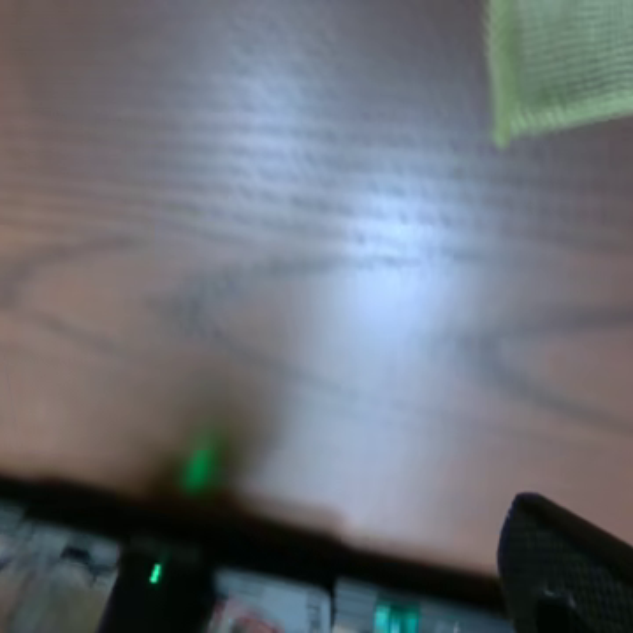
1. By how much should the gripper move forward to bring its tips level with the green cloth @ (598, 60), in cm?
7.7 centimeters.
2. How do I reposition the tool tip sideways and up or down so it's aimed at the green cloth, in cm?
Right: 8.8 centimeters, up: 6.8 centimeters.
